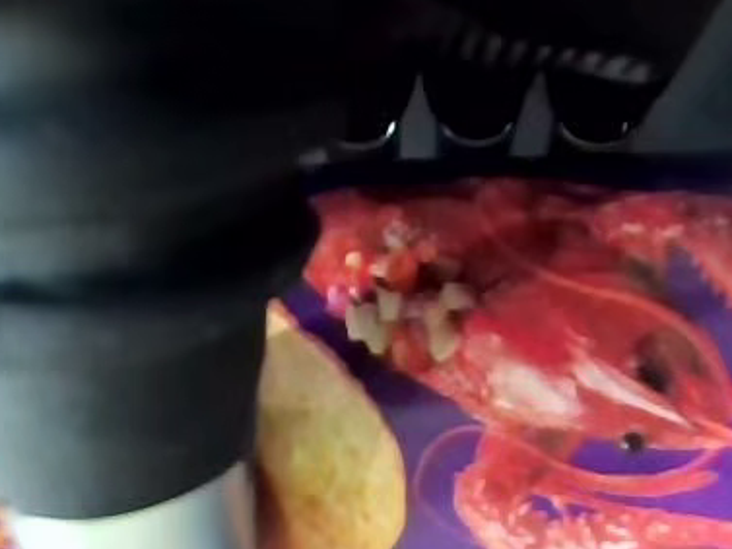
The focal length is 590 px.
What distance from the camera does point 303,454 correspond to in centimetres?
7.7

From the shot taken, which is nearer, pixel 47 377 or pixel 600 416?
pixel 47 377

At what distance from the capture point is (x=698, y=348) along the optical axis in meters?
0.077

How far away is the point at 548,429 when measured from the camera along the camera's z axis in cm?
7.7

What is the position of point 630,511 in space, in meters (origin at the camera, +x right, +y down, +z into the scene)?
(0.036, 0.033, 0.077)

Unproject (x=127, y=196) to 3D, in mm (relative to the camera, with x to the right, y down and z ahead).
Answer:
(-18, -6, 45)

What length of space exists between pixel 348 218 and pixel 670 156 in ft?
0.168

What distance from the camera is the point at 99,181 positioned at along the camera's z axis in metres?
0.044

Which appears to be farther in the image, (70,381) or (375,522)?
(375,522)

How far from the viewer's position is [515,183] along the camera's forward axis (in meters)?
0.088

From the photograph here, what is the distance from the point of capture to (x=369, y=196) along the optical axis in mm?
86

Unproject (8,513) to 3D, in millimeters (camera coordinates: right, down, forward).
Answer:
(-37, 25, 57)

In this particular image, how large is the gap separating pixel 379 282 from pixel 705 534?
0.057 meters

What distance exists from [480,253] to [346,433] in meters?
0.031

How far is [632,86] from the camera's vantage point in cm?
10.1

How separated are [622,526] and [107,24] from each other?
82 mm

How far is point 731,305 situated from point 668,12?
38mm

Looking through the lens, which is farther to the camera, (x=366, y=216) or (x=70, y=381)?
(x=366, y=216)

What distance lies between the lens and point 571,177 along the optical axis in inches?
3.50

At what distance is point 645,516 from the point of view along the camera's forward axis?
3.04 inches

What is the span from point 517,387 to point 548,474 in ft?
0.044
